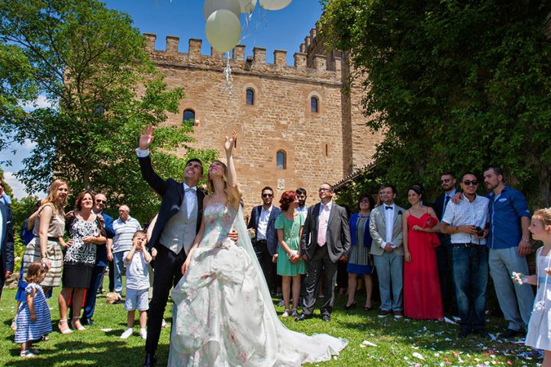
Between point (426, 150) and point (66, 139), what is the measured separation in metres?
15.9

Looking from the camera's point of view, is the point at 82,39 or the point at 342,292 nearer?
the point at 342,292

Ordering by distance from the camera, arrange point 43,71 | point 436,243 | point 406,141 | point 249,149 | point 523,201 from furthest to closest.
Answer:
1. point 249,149
2. point 43,71
3. point 406,141
4. point 436,243
5. point 523,201

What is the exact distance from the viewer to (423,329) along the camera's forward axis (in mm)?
5830

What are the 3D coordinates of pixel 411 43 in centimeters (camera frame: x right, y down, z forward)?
(270, -280, 843)

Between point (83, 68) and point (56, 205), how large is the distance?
51.6 ft

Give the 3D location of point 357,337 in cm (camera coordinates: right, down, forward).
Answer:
(99, 186, 533)

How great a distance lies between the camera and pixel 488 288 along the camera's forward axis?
6968mm

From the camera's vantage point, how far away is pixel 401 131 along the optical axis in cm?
882

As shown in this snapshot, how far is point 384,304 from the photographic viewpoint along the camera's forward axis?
7.05 m

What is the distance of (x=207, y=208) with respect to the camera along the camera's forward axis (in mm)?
4430

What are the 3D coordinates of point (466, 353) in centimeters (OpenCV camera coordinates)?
(201, 178, 466)

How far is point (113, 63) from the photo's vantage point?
19539 millimetres

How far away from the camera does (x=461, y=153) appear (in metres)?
7.22

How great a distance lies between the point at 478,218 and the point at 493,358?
1986mm

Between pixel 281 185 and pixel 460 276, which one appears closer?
pixel 460 276

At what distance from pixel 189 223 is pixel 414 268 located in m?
3.75

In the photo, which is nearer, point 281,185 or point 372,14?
point 372,14

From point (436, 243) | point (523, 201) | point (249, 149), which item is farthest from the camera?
point (249, 149)

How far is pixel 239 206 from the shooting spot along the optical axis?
450 cm

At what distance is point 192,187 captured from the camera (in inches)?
186

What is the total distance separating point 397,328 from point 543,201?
9.75 feet

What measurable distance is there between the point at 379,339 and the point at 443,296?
247cm
